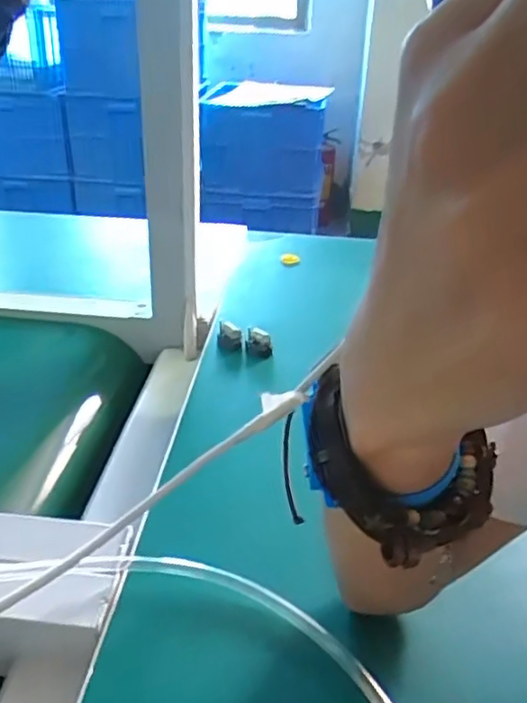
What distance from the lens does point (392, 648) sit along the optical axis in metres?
0.358

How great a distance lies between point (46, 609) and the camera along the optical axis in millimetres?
371

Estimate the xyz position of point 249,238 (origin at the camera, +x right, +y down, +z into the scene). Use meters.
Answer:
(-0.021, -0.162, 0.901)

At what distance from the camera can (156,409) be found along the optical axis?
1.945 ft

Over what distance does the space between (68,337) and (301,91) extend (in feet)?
5.764

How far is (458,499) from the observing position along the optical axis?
20.3 cm

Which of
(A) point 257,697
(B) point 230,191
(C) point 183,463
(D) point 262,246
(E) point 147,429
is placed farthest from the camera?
(B) point 230,191

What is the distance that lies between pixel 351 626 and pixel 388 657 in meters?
0.026

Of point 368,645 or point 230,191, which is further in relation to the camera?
point 230,191

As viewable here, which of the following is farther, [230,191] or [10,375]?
[230,191]

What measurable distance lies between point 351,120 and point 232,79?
558 mm

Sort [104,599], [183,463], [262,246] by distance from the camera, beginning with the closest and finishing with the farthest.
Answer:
1. [104,599]
2. [183,463]
3. [262,246]

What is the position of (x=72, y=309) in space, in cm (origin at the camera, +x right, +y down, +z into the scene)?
(-21.5, -4.8, 70.3)

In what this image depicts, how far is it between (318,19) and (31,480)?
7.565 feet

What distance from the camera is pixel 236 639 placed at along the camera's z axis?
0.362m

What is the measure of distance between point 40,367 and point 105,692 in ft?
1.342

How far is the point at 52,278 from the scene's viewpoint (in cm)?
99.3

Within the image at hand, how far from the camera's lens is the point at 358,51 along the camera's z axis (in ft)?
8.127

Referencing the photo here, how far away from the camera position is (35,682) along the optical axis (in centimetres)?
36.0

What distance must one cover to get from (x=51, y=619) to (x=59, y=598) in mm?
16

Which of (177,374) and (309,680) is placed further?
(177,374)

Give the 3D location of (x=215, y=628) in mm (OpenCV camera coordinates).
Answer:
(-28, 162, 368)

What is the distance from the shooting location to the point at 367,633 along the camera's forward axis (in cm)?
36.5
